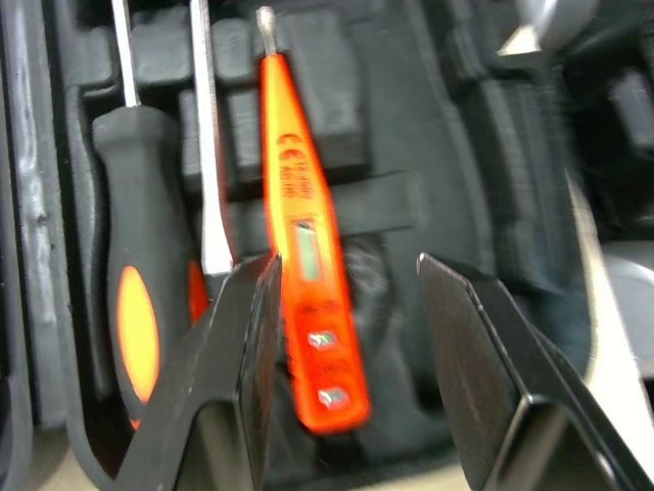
the surface at (x=399, y=98) vs the surface at (x=415, y=385), which is further away
Answer: surface at (x=399, y=98)
What distance is the surface at (x=285, y=345) from the camera at in centimetres? No need to be exact.
Answer: 11
Less than 7 cm from the camera: is that where the surface at (x=245, y=154) is? Answer yes or no.
Answer: no
How far off is the surface at (x=437, y=291) from whoever took this picture in centimetres? No need to be exact.
Answer: 11
The surface at (x=430, y=142) — depth in centimetres? No need to be exact.
Answer: 14
How far do you reckon the surface at (x=245, y=154) is from the surface at (x=412, y=359) in centimetres? No need to be exact.
Answer: 8
